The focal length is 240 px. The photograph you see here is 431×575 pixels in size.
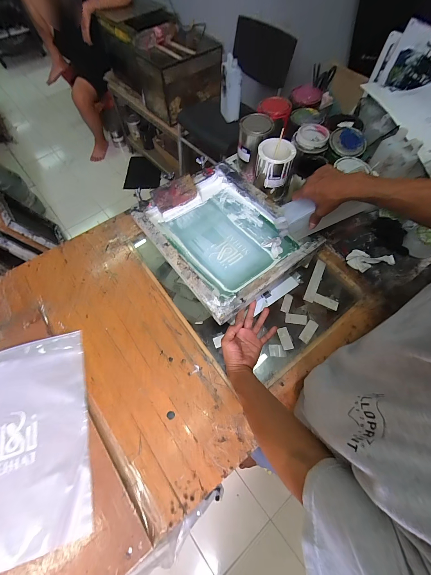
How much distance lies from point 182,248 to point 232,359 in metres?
0.344

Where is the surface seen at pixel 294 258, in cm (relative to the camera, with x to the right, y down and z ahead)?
(20.0, -7.3, 61.4)

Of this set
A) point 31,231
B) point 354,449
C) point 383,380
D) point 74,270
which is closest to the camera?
point 354,449

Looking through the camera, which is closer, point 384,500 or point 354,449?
point 384,500

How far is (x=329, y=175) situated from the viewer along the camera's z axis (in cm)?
49.8

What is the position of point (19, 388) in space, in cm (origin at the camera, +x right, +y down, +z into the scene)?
(-43.8, 22.5, 54.6)

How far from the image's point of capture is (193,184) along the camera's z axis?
0.775m

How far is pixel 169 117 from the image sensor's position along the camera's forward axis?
4.861 feet

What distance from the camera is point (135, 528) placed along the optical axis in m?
0.440

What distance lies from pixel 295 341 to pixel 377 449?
1.367ft

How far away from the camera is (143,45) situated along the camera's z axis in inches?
55.11

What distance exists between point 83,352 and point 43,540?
0.336m

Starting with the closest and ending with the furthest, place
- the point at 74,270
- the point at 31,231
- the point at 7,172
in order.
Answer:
the point at 74,270 < the point at 31,231 < the point at 7,172

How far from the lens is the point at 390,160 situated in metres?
0.659

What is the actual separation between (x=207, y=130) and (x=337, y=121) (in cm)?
69.7

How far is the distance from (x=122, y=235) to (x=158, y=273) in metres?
0.597

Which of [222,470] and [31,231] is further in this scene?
[31,231]

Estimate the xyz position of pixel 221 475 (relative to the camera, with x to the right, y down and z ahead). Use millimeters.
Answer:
(12, 376, 484)

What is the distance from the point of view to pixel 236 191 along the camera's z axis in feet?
2.651

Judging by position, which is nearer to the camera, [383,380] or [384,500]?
[384,500]

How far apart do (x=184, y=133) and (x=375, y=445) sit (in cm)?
160.4

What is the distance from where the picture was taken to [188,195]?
76.7 cm

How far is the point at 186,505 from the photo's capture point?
0.461 m
